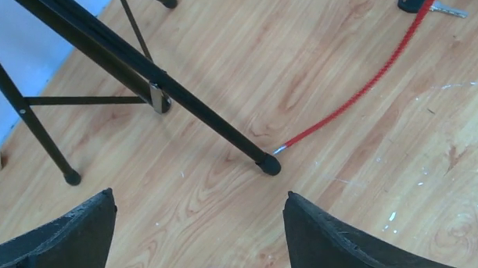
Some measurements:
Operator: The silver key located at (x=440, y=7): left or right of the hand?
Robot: right
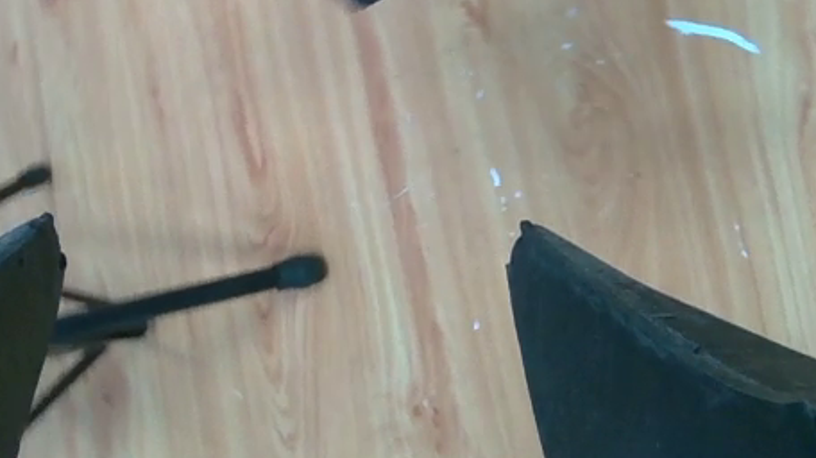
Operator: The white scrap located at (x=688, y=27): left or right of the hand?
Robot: right
